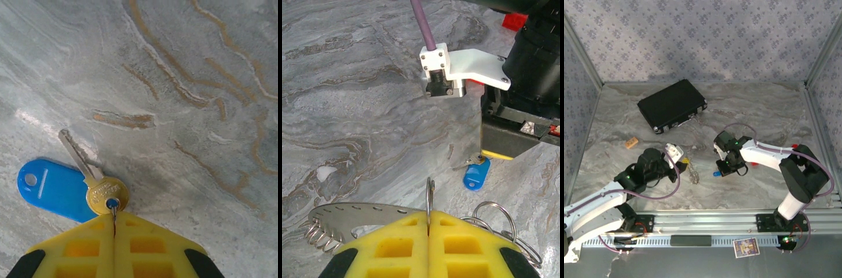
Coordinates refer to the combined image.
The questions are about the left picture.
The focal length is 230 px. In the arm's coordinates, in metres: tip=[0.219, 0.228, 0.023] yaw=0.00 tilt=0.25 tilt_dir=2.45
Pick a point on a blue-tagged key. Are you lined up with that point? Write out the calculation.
Blue-tagged key: pixel (107, 195)
Where the gripper would land: (116, 215)
Error right in the picture ≈ -0.004 m
Error up in the picture ≈ 0.010 m
Picture right, in the arm's axes = (cos(yaw), sin(yaw)) = (cos(0.00), sin(0.00)) = (1.000, 0.000)
Picture up, in the arm's axes = (-sin(yaw), cos(yaw)) = (0.000, 1.000)
Move = error right * picture right + error up * picture up = -0.004 * (1.000, 0.000) + 0.010 * (0.000, 1.000) = (-0.004, 0.010) m
Goal = tip + move = (0.219, 0.228) + (-0.004, 0.010) = (0.215, 0.238) m
Length of the move = sqrt((-0.004)^2 + 0.010^2) = 0.011 m
Lined up (within 0.02 m)? 0.011 < 0.02, so yes
